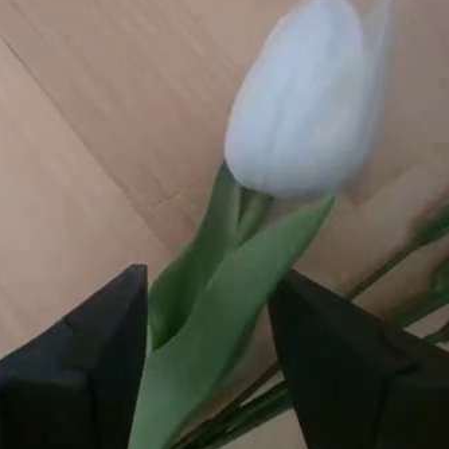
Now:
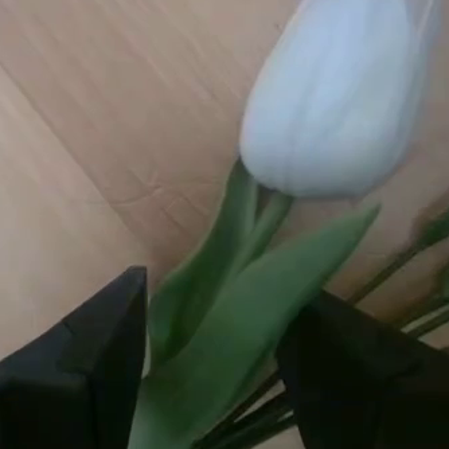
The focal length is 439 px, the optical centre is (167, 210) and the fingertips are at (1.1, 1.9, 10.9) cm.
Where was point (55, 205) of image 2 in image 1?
[85, 207]
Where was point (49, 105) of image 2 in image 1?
[79, 118]
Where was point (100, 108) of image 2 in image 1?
[123, 119]
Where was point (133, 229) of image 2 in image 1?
[155, 229]
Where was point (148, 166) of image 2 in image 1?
[168, 172]
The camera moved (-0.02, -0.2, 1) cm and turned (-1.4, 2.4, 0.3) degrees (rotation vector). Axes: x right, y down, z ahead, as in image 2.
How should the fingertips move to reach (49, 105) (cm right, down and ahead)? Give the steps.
In image 1: (79, 118)
Lens distortion: small
With the camera's turn undone = (79, 118) rotated by (1.4, -2.4, -0.3) degrees = (59, 106)
Disparity in x = 59 - 49 = 10 px
Pixels from centre = 59 - 167 = -108 px
Depth = (focal length * move right - pixels from centre * move ahead) / disparity = (439 * (-0.02) - (-108) * 1) / 10 = (-8.78 - (-108)) / 10 = 99.22 / 10 = 9.9 cm
Right of the camera = (x - centre x) * depth / focal length = (49 - 167) * 9.9 / 439 = -2.7 cm
Down from the camera = (y - centre y) * depth / focal length = (105 - 210) * 9.9 / 439 = -2.4 cm
From the fingertips = (right, down, depth) - fingertips = (-2.7, -2.4, 9.9) - (1.1, 1.9, 10.9) = (-3.8, -4.3, -1.0) cm
Between the fingers? no
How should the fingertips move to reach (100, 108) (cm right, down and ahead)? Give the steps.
In image 1: (123, 119)
Lens distortion: small
With the camera's turn undone = (123, 119) rotated by (1.4, -2.4, -0.3) degrees = (104, 108)
Disparity in x = 104 - 100 = 4 px, too small to triangulate
Depth ≈ 9.7 cm
Right of the camera = (x - centre x) * depth / focal length = (100 - 167) * 9.7 / 439 = -1.5 cm
Down from the camera = (y - centre y) * depth / focal length = (108 - 210) * 9.7 / 439 = -2.3 cm
From the fingertips = (right, down, depth) - fingertips = (-1.5, -2.3, 9.7) - (1.1, 1.9, 10.9) = (-2.6, -4.2, -1.2) cm
Between the fingers? no
